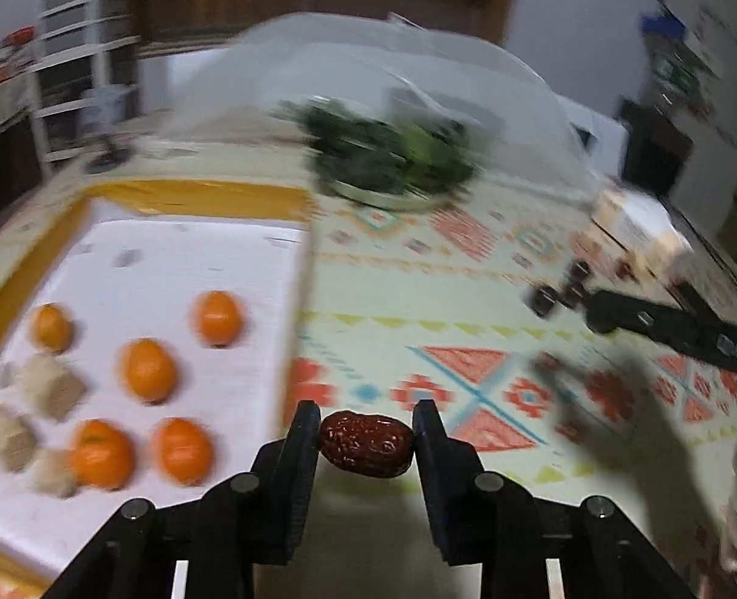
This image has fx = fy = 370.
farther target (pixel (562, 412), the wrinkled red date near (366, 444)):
pixel (562, 412)
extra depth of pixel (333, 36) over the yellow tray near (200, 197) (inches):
7
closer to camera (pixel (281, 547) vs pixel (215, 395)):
pixel (281, 547)
